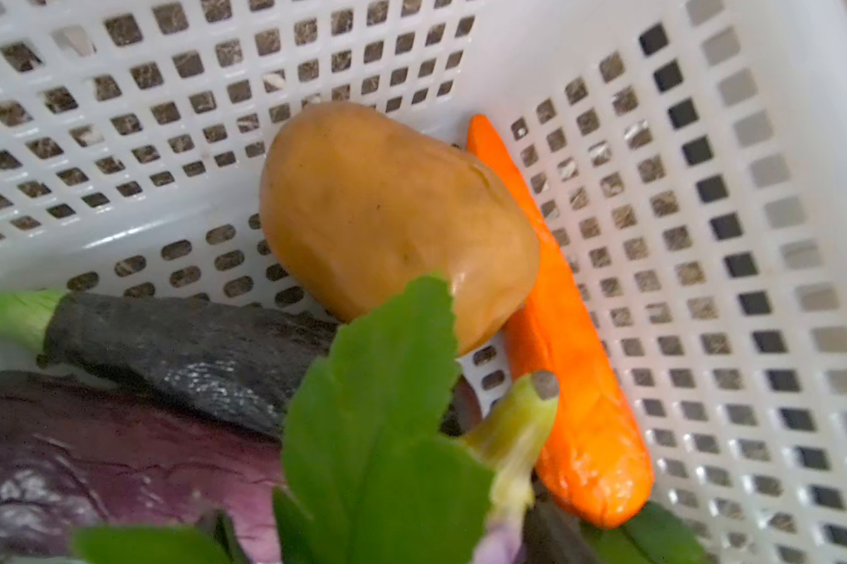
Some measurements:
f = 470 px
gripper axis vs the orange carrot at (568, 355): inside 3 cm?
no
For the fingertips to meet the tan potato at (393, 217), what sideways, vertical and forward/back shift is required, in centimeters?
right 0.5; up 4.0; forward 5.7
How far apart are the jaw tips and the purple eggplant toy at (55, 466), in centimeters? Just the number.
7.9
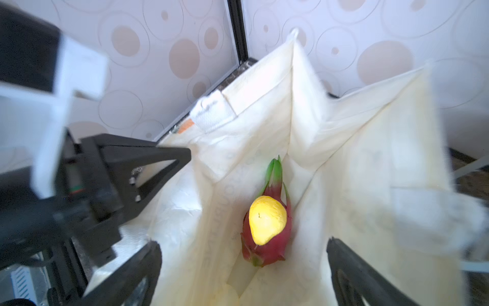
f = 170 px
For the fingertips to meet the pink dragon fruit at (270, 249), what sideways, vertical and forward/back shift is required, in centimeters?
right 4.2; down 15.4; forward 10.7
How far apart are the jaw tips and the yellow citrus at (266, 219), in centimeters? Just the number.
14.9
